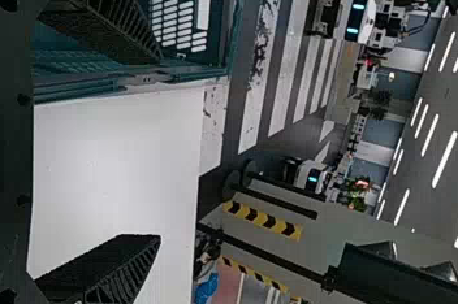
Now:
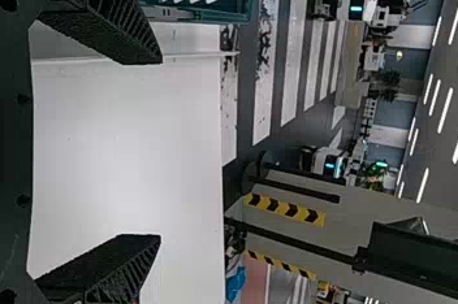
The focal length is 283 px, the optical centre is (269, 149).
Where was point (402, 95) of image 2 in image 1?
[391, 115]
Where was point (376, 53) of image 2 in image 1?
[369, 73]
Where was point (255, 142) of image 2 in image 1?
[241, 150]
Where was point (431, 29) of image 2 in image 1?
[424, 54]
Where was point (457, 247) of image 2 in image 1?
[421, 275]
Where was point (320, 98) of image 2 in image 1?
[310, 111]
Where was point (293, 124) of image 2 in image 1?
[281, 135]
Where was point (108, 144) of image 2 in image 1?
[84, 170]
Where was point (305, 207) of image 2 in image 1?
[283, 220]
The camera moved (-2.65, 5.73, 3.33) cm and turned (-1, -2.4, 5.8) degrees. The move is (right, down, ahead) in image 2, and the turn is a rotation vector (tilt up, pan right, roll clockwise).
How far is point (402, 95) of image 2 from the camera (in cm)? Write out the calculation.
Same point in image 1: (391, 115)
Lens distortion: small
Without the rotation = (391, 115) rotated by (1, 2.4, -5.8) degrees = (401, 96)
Disparity in x = 401 - 402 = -1 px, too small to triangulate
Depth by eye ≈ 1394.5 cm
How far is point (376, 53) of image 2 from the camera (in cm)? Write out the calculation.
Same point in image 1: (369, 73)
Lens distortion: small
Without the rotation = (369, 73) rotated by (1, 2.4, -5.8) degrees = (374, 56)
Disparity in y = 56 - 53 = 3 px, too small to triangulate
Depth by eye ≈ 835.4 cm
